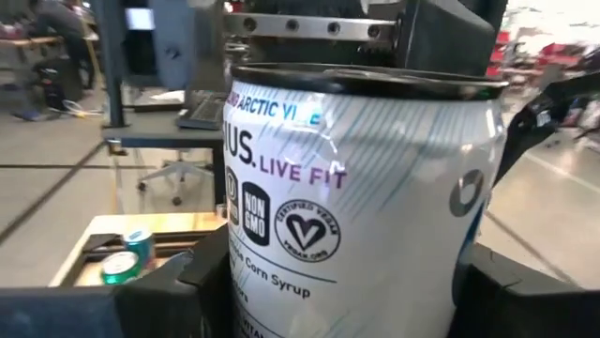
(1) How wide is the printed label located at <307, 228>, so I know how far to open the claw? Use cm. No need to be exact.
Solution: Around 1 centimeter across.
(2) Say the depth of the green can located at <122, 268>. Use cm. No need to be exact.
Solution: I'd say 52 centimeters.
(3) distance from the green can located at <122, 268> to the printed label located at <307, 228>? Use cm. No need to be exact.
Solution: That's roughly 58 centimeters.
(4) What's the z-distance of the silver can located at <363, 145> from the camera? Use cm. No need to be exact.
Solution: Maybe 5 centimeters.
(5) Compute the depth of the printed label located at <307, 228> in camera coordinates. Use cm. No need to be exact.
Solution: Depth: 5 centimeters.
